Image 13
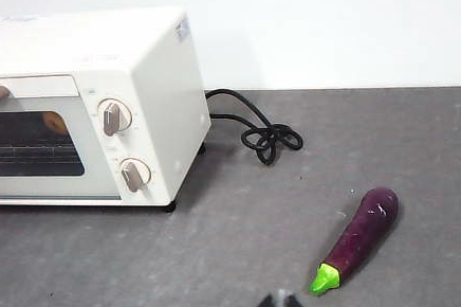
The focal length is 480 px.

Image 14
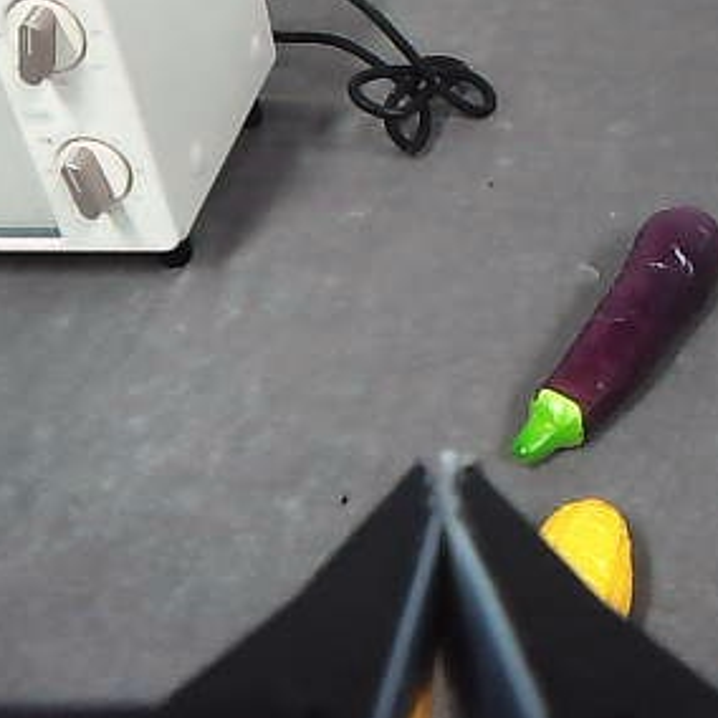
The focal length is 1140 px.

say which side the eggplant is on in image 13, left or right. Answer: right
